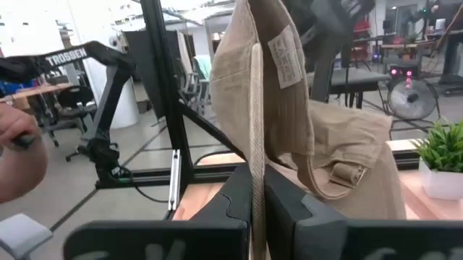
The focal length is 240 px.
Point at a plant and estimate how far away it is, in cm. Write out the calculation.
Location: (439, 150)
Edge pixels: (437, 122), (437, 170)
Apparent size = 170 - 122 = 48 px
Actual size ≈ 9.6 cm
Depth = focal length × actual size / apparent size = 240 × 9.6 / 48 = 48.0 cm
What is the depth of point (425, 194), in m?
0.492
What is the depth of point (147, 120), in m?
4.761
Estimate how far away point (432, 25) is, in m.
3.650
